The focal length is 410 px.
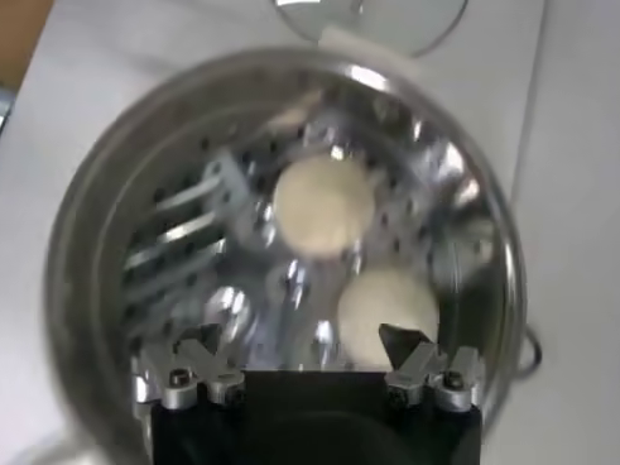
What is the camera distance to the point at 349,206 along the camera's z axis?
29.2cm

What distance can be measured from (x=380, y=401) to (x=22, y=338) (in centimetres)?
41.3

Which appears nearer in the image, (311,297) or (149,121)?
(149,121)

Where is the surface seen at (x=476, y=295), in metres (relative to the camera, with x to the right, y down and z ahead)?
(0.121, 0.046, 0.310)

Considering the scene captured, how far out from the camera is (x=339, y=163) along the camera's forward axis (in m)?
0.30

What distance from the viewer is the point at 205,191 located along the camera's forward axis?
31.6 cm

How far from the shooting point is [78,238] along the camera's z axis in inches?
9.65

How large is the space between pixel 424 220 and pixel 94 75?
0.40 m

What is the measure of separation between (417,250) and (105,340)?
9.69 inches

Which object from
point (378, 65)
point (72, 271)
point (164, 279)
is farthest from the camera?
point (164, 279)

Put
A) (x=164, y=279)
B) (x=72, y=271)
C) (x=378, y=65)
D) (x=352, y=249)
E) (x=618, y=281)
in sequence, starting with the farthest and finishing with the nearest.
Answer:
(x=618, y=281) → (x=352, y=249) → (x=164, y=279) → (x=378, y=65) → (x=72, y=271)

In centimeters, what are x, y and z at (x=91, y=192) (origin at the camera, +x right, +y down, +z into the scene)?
(-13.3, -2.4, 24.2)

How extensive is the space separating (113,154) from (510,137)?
495mm

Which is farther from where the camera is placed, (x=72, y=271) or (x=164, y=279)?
(x=164, y=279)

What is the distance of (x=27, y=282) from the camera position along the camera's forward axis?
1.352ft

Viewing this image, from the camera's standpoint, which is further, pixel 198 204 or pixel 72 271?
pixel 198 204

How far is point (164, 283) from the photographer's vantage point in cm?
30.1

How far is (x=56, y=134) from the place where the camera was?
44.0 cm

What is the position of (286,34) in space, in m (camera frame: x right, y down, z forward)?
(-0.030, -0.245, 0.512)

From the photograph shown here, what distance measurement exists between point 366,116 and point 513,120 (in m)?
0.33

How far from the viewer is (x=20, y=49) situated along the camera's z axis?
1.16 m

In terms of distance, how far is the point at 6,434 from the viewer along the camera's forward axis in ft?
1.27

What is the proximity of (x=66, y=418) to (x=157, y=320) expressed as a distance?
213mm
